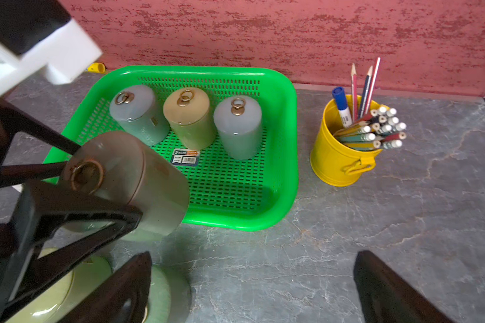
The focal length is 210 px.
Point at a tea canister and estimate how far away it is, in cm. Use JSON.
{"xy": [237, 117], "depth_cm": 34.1}
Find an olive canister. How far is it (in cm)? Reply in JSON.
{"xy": [186, 104], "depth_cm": 36.0}
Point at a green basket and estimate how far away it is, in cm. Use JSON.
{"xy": [241, 192], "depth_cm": 37.5}
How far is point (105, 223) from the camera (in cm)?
15.1
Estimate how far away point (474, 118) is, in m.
0.423
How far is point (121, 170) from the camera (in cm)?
16.0
